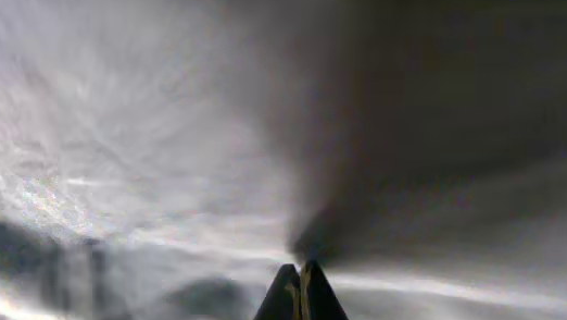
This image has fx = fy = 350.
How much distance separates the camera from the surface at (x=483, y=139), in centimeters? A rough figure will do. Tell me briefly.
Looking through the camera, the surface at (x=483, y=139) is about 7 cm away.
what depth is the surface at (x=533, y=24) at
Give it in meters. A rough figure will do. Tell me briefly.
The surface at (x=533, y=24) has a depth from the camera of 0.06 m.
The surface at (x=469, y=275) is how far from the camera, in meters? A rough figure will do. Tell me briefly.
Seen from the camera, the surface at (x=469, y=275) lies at a depth of 0.09 m.
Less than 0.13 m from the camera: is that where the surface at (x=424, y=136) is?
yes
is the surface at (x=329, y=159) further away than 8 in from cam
no
